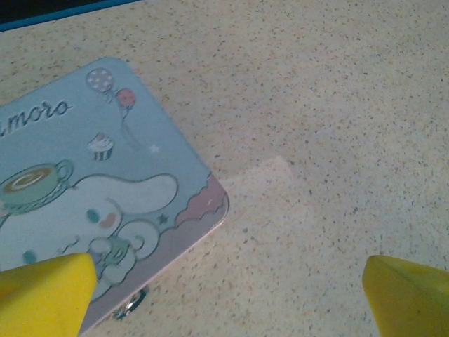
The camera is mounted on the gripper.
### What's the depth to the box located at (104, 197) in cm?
Close to 14.9 cm.

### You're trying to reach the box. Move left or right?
left

